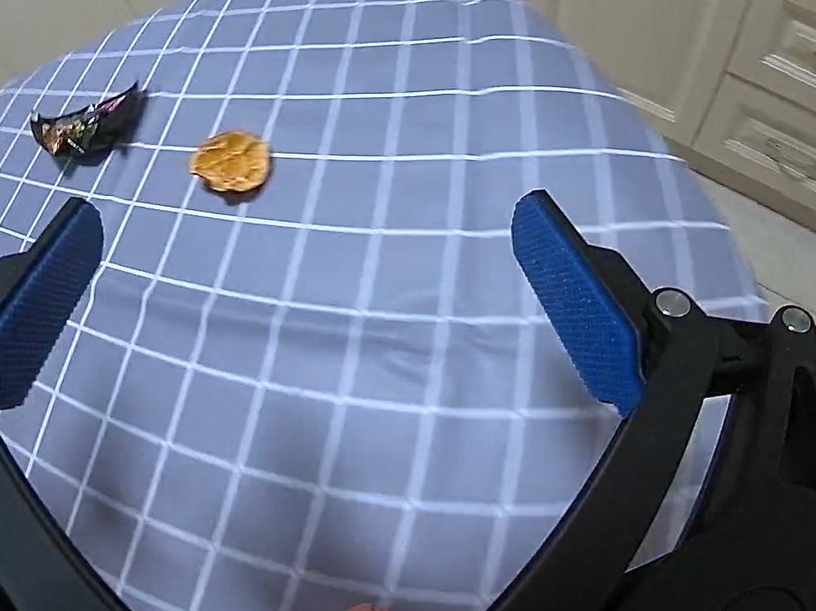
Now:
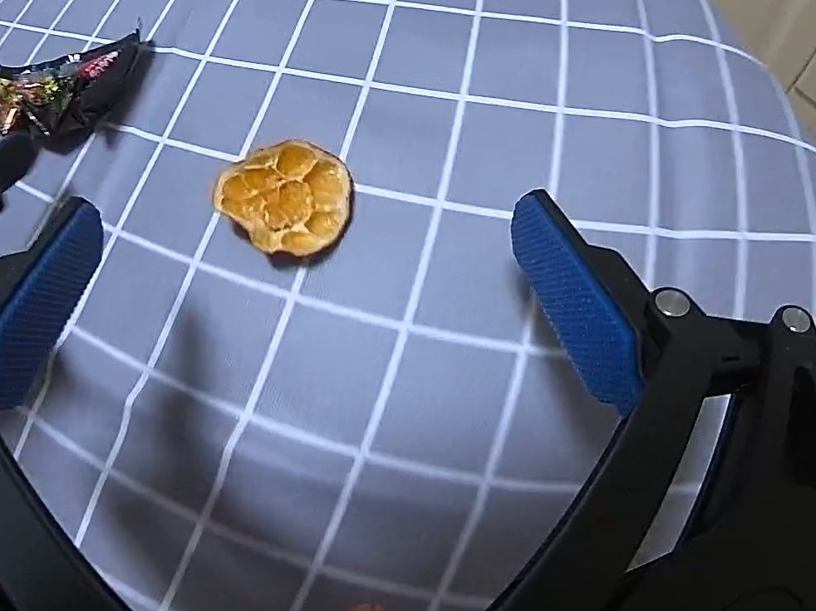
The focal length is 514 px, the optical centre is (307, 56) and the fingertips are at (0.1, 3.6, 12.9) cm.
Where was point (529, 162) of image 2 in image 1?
[378, 141]
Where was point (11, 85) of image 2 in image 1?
[51, 127]
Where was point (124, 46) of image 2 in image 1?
[128, 94]
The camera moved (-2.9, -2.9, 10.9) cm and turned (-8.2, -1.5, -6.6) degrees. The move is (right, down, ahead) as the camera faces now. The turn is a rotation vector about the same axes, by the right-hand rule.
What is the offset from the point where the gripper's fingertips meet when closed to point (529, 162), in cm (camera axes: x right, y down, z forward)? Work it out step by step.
Match in image 1: (378, 141)
Lens distortion: too large to triangulate
Depth ≈ 14.6 cm
Right of the camera ≈ 6.9 cm
Down from the camera ≈ 3.3 cm
Offset = (right, down, depth) - fingertips = (6.9, 3.3, 14.6) - (0.1, 3.6, 12.9) = (6.8, -0.3, 1.7) cm
If I closed now, would that point be between the fingertips? no
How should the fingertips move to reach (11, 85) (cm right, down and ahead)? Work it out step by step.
Match in image 1: (51, 127)
Lens distortion: large, but it mostly cancels out here
Without the rotation = (51, 127) rotated by (8.2, 1.5, 6.6) degrees = (67, 24)
Parallax in y = 24 - 85 = -61 px
Pixels from centre = 24 - 56 = -32 px
Depth = (focal length · move down - pixels from centre · move ahead) / parallax = (514 · (-2.9) - (-32) · 10.9) / (-61) = (-1490.6 - (-348.8)) / (-61) = -1141.8 / (-61) = 18.7 cm
Right of the camera ≈ -12.3 cm
Down from the camera ≈ 1.2 cm
Offset = (right, down, depth) - fingertips = (-12.3, 1.2, 18.7) - (0.1, 3.6, 12.9) = (-12.4, -2.4, 5.8) cm
If I closed now, would that point be between the fingertips? no
